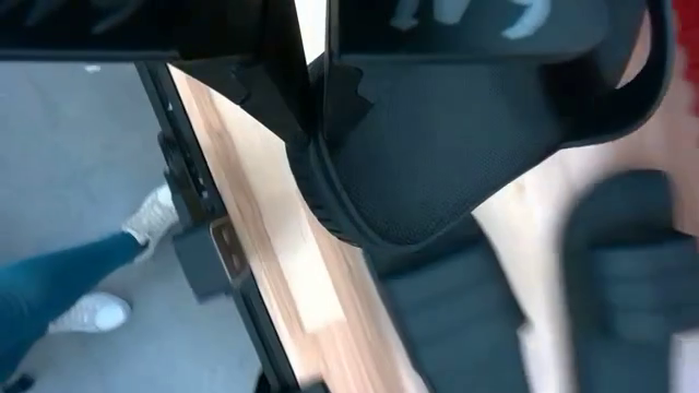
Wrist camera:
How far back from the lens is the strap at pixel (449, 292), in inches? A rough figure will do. 10
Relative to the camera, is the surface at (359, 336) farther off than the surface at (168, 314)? Nope.
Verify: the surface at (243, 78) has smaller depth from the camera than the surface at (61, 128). Yep.
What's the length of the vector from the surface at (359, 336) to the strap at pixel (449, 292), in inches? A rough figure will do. 4
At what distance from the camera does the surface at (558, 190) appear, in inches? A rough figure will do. 12
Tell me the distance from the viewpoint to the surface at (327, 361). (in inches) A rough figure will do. 12
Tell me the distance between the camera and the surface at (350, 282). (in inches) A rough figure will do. 11
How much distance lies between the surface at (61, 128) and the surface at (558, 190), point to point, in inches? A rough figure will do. 47
